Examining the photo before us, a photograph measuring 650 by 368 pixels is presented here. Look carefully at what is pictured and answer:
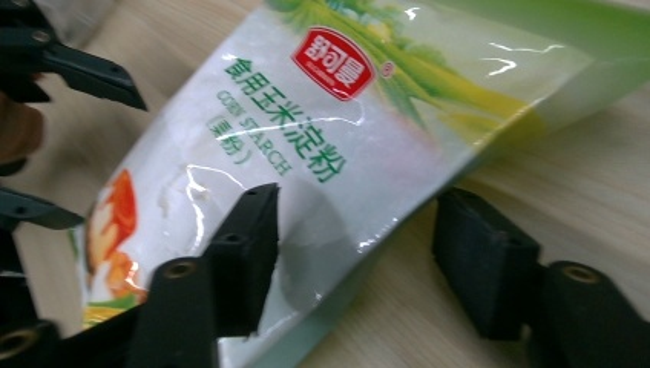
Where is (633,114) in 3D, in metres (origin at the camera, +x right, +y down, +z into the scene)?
(0.094, -0.021, 0.100)

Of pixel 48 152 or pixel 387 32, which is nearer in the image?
pixel 387 32

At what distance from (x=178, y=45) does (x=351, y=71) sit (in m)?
0.179

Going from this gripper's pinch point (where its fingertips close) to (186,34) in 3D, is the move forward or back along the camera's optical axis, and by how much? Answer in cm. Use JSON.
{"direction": "forward", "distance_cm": 11.3}

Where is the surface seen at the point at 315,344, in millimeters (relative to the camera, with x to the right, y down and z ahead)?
(-3, 56, 116)

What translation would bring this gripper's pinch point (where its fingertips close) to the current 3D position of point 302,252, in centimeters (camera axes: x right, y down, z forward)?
(-1.5, 1.2, -2.2)

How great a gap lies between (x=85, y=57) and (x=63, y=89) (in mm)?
178

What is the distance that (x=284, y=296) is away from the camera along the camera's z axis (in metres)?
0.090

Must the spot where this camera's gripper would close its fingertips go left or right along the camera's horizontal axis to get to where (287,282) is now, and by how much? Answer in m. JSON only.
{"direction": "left", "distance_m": 0.019}

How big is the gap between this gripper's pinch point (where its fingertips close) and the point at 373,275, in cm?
3.0

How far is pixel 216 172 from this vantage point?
98mm

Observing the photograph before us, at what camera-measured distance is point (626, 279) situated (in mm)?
90

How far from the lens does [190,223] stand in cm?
9.5

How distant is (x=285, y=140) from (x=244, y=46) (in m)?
0.056

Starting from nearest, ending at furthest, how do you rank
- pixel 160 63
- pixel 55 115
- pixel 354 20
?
1. pixel 354 20
2. pixel 160 63
3. pixel 55 115

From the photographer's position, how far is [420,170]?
81 millimetres

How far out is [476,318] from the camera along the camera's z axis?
75 millimetres

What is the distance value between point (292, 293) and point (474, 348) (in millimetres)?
60

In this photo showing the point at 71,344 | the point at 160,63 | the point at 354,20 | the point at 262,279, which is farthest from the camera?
the point at 160,63

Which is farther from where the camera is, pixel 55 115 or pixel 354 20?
pixel 55 115

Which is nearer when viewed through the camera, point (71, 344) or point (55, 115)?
point (71, 344)

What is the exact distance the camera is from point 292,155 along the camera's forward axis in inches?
3.72

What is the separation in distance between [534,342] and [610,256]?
50mm

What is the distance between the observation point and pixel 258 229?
74 mm

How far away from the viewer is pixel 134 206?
106 mm

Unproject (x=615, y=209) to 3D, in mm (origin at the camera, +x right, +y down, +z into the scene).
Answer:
(84, 7, 96)

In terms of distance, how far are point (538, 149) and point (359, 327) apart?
0.086 meters
